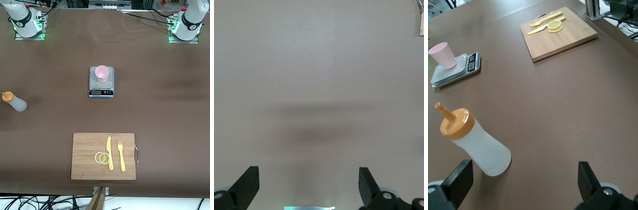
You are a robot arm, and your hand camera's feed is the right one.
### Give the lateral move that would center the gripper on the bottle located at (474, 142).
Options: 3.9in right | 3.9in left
3.9in left

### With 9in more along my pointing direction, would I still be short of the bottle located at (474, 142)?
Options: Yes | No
No

